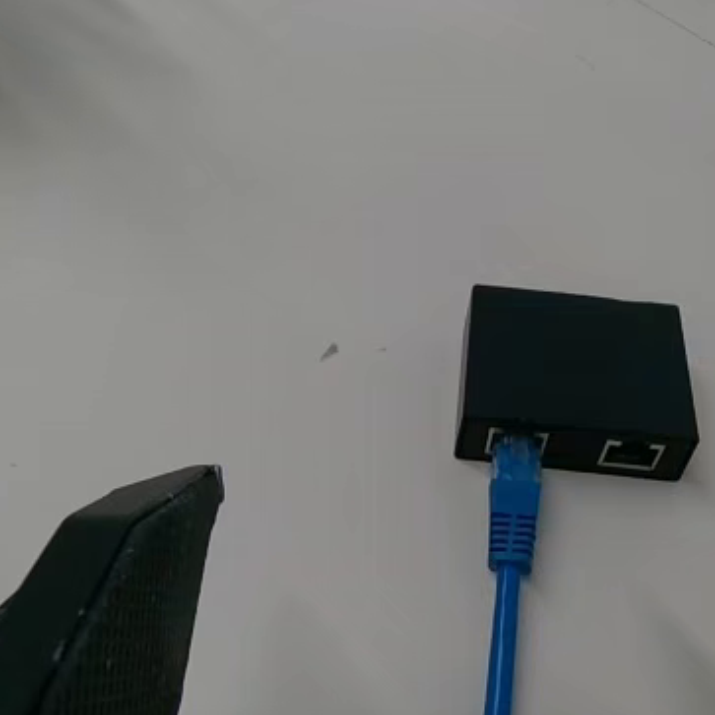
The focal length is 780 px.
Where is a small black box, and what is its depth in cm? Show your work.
Pixel: (585, 373)
Opposite edges: (463, 371), (690, 394)
Span in the image = sqrt((690 - 463)^2 + (394 - 371)^2) = 228 px
Physical span: about 5.4 cm
Distance from the camera = focal length * physical span / span in the image = 780 * 5.4 / 228 = 18.5 cm
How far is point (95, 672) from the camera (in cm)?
6.4
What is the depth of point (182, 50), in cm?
30.7
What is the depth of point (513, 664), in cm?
15.3
